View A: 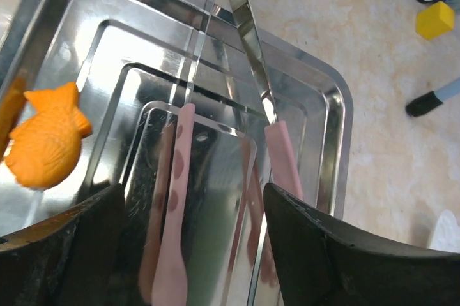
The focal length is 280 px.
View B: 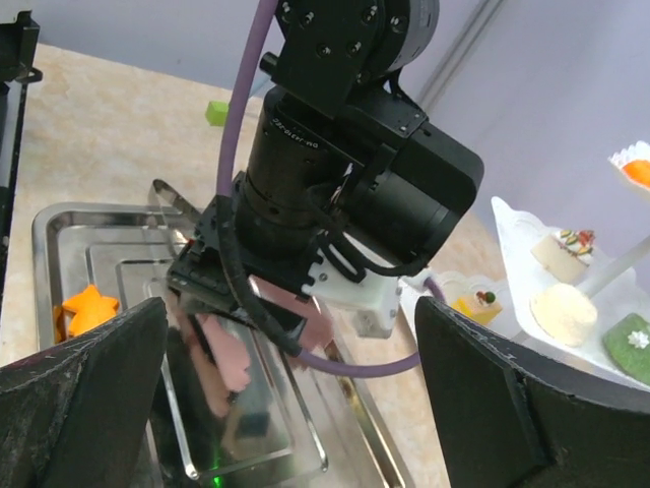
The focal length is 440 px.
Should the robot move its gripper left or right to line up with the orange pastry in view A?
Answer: Left.
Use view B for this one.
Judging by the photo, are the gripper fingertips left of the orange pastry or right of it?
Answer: Left.
